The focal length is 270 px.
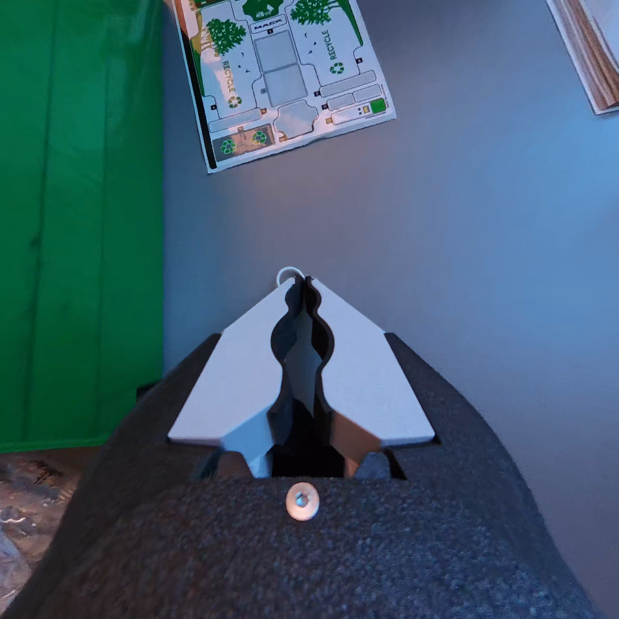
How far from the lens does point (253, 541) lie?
4.5 centimetres

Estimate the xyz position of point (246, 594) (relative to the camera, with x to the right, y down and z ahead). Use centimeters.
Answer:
(-0.9, 4.1, 3.9)

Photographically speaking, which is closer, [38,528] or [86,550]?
[86,550]

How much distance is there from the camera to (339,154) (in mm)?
164

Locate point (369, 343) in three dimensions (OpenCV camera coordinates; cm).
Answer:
(2.0, 1.1, 9.3)

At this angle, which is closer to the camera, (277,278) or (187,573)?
(187,573)

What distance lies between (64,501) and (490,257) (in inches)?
9.31

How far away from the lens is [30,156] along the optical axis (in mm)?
82

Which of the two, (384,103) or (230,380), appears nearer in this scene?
(230,380)

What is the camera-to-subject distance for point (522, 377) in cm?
13.6

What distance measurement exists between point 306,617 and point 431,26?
0.265 metres

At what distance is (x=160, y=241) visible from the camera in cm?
16.0

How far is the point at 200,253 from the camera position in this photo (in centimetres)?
16.3

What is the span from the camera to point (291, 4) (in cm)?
18.3

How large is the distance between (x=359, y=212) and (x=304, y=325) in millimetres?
71

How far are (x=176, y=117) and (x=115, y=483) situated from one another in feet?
0.682

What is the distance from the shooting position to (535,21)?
0.539 feet
